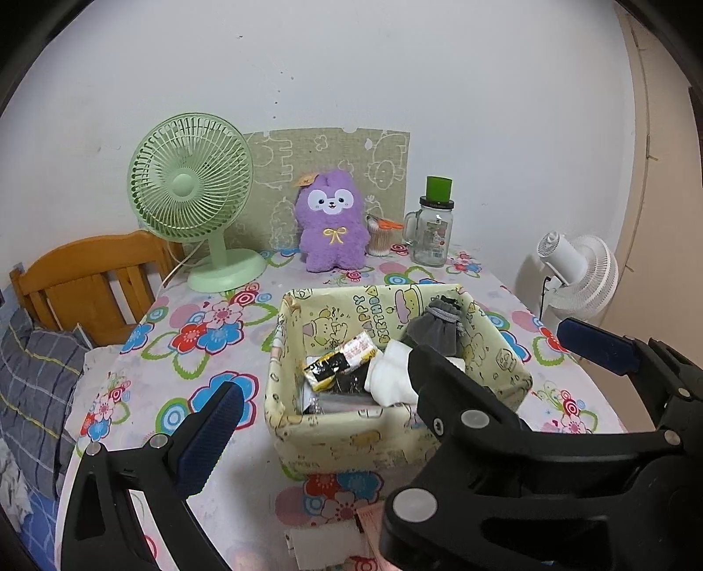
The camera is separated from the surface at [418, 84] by 0.450 meters.
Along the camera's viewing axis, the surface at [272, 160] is 0.510 meters out.
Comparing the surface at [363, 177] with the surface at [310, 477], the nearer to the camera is the surface at [310, 477].
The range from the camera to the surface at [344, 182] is 0.527 meters.
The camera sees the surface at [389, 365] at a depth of 0.228 meters.
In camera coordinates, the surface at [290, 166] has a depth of 0.526 meters.
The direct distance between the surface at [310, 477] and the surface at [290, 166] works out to 0.570 meters.
